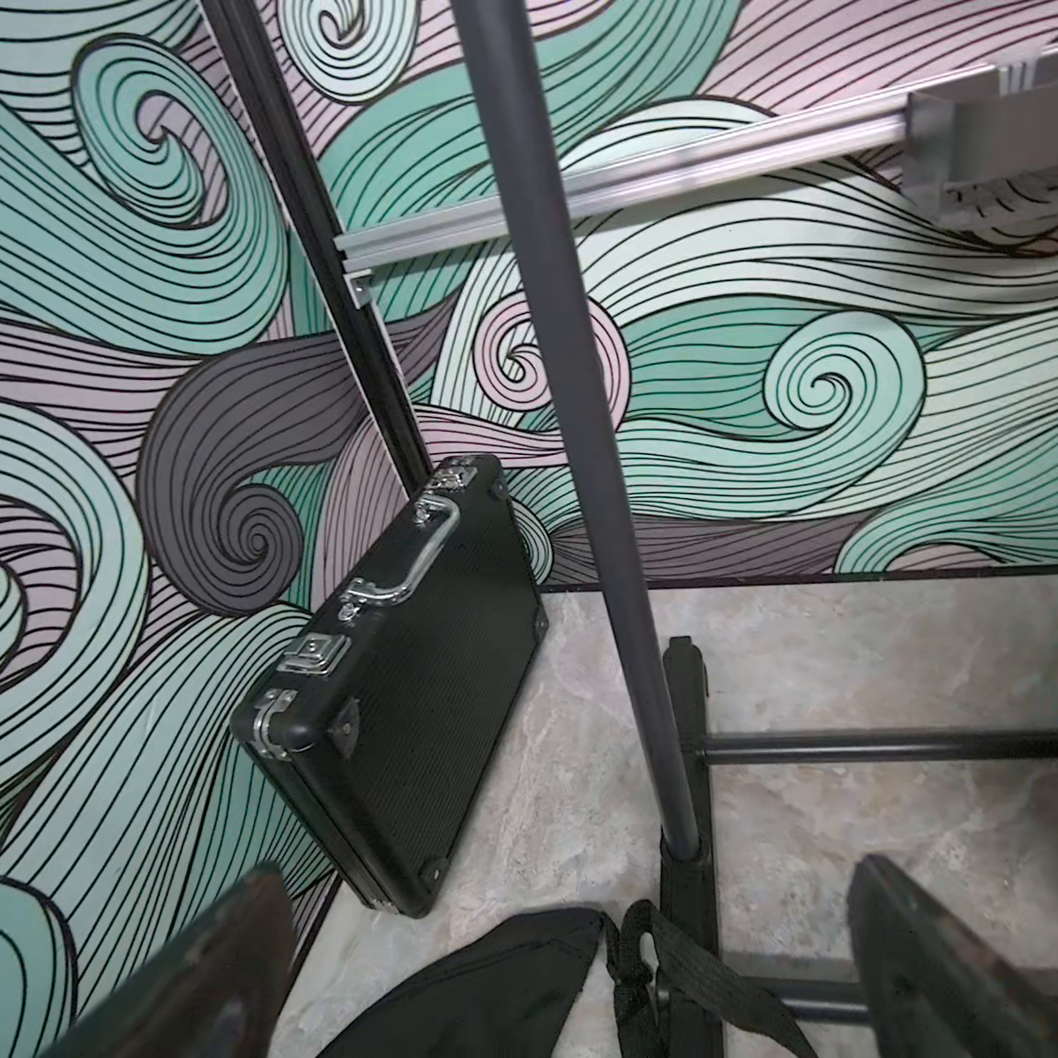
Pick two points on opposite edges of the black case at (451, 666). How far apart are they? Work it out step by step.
Actual size ≈ 28.3 cm
Opposite edges: (311, 833), (531, 571)
Size in the image = √((531 - 311)² + (833 - 571)²) = 342 px
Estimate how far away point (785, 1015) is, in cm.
33.1
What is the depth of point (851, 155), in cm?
45.6
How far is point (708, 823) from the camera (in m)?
0.429
